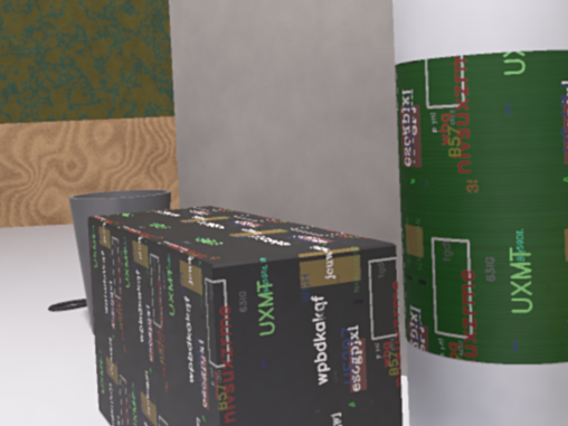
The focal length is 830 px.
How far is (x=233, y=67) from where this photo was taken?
0.50 m

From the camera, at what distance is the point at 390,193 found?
42.6 centimetres

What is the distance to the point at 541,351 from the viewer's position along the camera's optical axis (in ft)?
1.01

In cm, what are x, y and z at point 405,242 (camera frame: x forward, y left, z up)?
(34.2, -5.0, -1.2)

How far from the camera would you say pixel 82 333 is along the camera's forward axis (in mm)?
557

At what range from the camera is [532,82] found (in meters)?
0.30

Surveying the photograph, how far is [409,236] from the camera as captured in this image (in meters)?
0.34

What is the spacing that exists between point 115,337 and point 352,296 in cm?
13.8

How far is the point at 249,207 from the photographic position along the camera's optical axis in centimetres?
50.5

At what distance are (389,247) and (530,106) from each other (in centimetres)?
8.2

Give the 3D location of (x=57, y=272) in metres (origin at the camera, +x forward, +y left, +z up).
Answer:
(0.807, 0.217, -0.057)

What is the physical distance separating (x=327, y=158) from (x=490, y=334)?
171mm

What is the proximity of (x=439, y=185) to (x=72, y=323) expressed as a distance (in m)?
0.35

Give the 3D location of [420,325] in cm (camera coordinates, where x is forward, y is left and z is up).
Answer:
(33.3, -5.5, -4.5)

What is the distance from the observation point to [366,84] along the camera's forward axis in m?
0.43

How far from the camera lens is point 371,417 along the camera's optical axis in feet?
0.87
